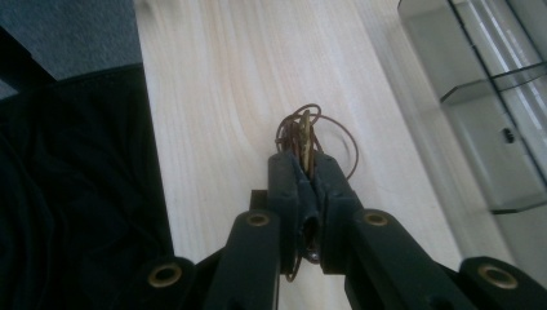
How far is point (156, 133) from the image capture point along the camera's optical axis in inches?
6.26

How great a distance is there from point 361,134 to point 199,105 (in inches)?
3.66

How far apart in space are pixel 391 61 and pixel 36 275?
28.7cm

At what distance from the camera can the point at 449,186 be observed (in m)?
0.143

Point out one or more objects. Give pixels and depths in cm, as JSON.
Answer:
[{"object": "box", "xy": [477, 97], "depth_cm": 14.9}]

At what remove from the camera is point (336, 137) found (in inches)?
6.00

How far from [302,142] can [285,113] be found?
0.153ft

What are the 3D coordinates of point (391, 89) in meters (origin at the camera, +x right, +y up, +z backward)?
(0.067, 0.037, -0.157)

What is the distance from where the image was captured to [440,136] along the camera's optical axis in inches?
5.88

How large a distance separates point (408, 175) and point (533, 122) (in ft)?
0.240

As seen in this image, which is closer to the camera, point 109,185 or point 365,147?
point 365,147

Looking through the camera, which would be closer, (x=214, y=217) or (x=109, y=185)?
(x=214, y=217)

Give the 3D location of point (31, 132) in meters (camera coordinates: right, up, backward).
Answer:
(-0.216, 0.020, -0.249)

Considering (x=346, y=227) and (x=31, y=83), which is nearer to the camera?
(x=346, y=227)

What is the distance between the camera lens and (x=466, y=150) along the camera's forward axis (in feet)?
0.481

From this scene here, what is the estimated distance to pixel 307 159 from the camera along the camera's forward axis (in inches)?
4.33

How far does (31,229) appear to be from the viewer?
212mm

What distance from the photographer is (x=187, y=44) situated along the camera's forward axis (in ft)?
0.565
